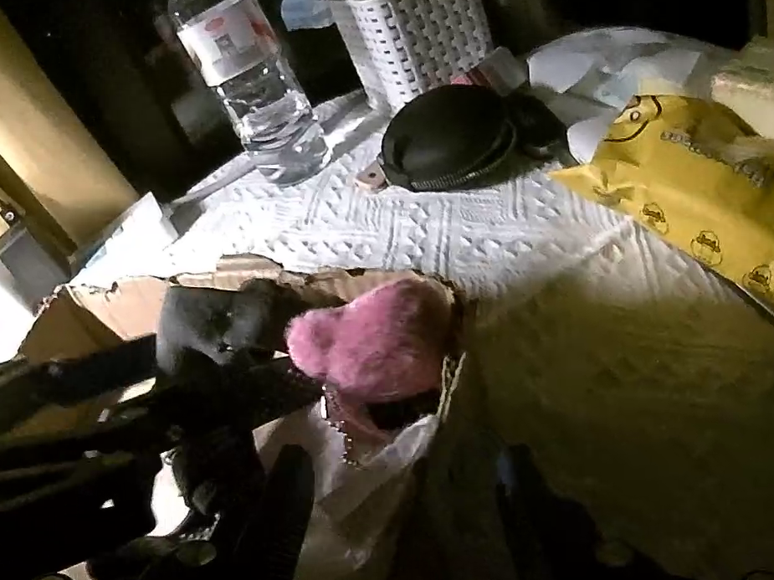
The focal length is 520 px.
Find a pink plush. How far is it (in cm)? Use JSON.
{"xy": [381, 346], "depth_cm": 15.6}
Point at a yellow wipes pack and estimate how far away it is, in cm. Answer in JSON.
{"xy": [753, 206], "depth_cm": 17.8}
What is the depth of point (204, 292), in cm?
19.3
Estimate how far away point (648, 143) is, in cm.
21.4
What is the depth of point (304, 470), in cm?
11.7
